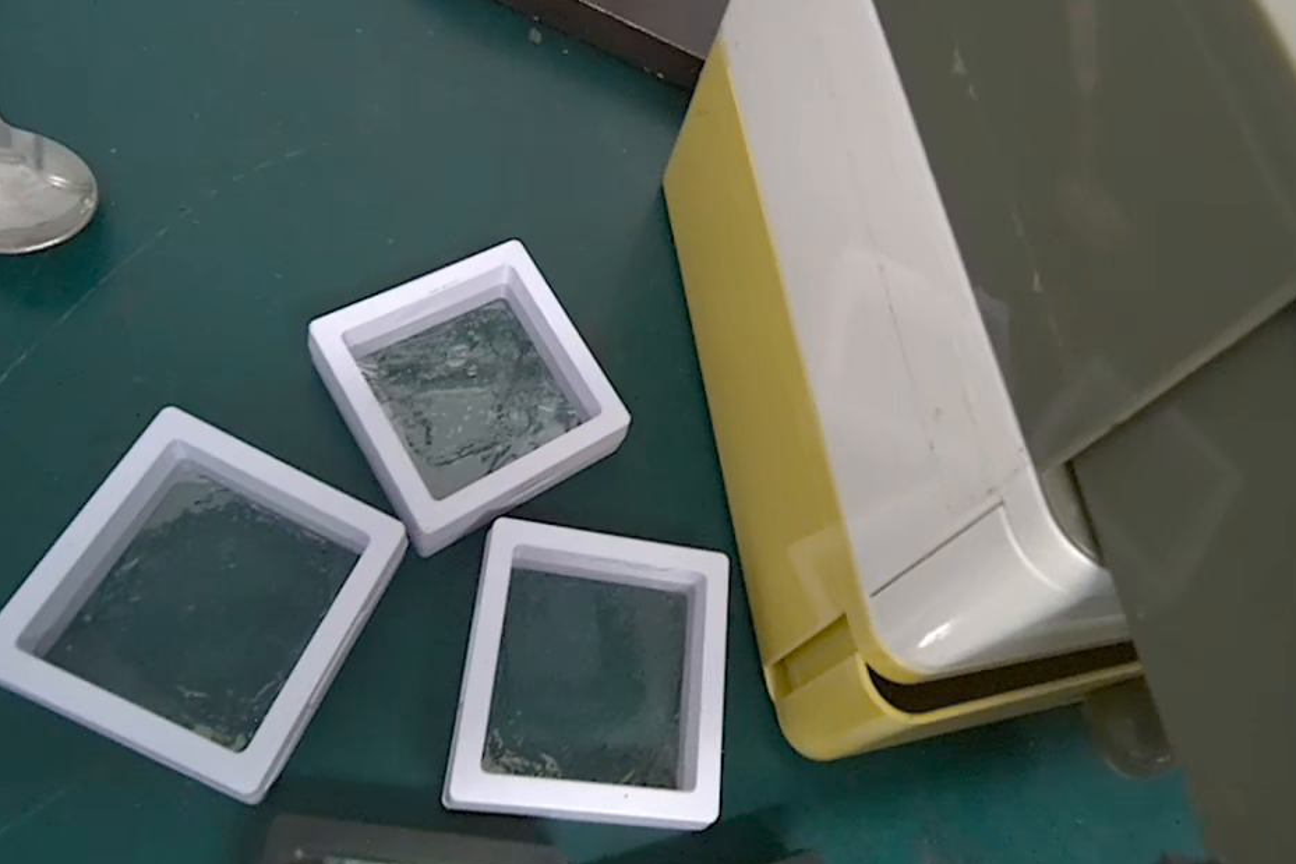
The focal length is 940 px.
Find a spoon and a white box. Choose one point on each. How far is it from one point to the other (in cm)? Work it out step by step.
Spoon: pixel (18, 194), depth ≈ 25.6 cm
White box: pixel (186, 451), depth ≈ 24.1 cm
Difference across the image ≈ 8.5 cm
Depth difference = 25.6 - 24.1 = 1.5 cm
Total distance = √(difference across the image² + depth difference²) = √(8.5² + 1.5²) = 8.6 cm
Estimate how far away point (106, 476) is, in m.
0.232
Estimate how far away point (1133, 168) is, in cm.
14.6
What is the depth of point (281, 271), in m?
0.283
